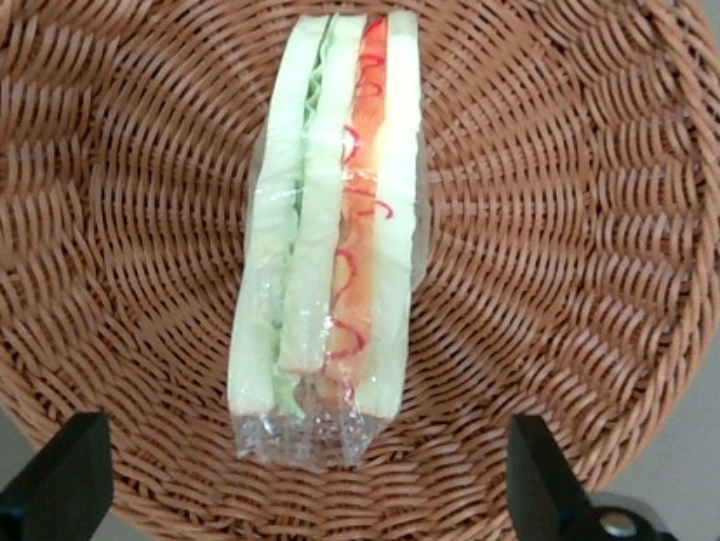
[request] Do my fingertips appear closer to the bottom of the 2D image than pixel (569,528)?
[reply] no
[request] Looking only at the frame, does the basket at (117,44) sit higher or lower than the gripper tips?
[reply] higher
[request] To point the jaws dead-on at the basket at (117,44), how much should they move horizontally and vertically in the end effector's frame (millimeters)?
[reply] 86mm left; 99mm up
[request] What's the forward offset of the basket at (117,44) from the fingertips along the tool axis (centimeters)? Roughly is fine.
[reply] 12cm
